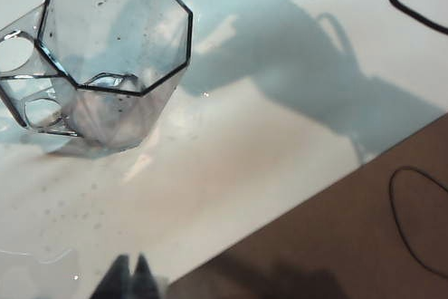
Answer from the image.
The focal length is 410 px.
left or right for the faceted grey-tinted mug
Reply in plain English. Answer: To bring the tool in line with the faceted grey-tinted mug, nudge it left.
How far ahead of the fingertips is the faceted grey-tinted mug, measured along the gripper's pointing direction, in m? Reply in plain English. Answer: Measured along the approach axis, the fingertips are short of the faceted grey-tinted mug by 0.214m.
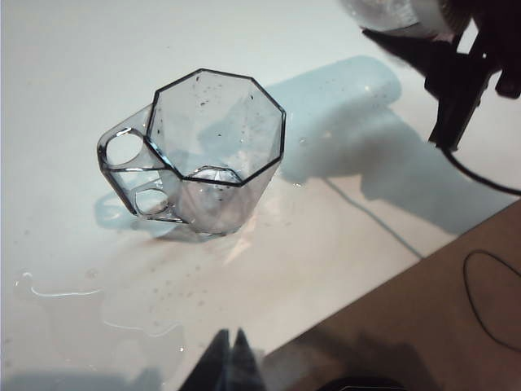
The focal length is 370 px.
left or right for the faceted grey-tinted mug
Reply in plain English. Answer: To bring the tool in line with the faceted grey-tinted mug, nudge it left.
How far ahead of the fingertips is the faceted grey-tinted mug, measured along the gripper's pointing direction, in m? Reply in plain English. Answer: Measured along the approach axis, the fingertips are short of the faceted grey-tinted mug by 0.215m.
